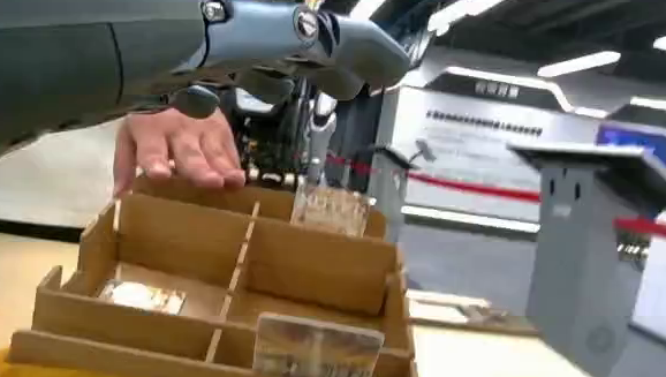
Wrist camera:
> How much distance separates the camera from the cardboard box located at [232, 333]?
24.1 cm, roughly.
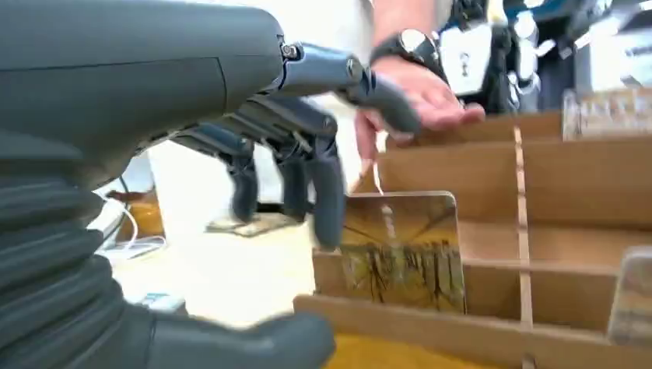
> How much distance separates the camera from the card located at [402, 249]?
14.0 cm, roughly.
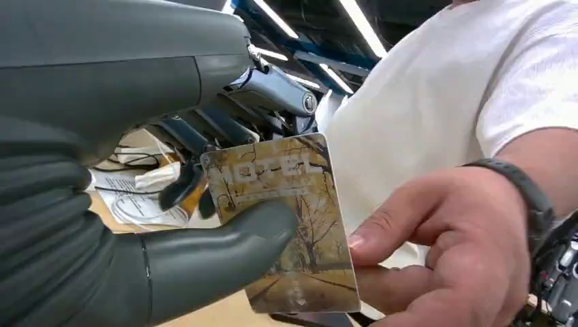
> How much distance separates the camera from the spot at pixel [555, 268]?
143.1 cm, roughly.
